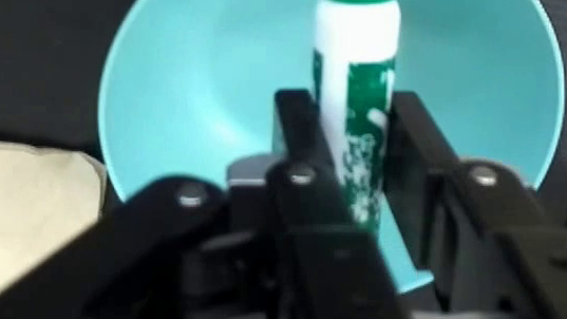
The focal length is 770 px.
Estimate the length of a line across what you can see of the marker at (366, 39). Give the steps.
Physical size ≈ 1.6 cm
Edges: (314, 38), (398, 40)
Size in the image = √((398 − 314)² + (40 − 38)²) = 84 px
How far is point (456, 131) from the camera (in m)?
0.337
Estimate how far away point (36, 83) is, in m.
0.353
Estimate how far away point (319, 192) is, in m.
0.122
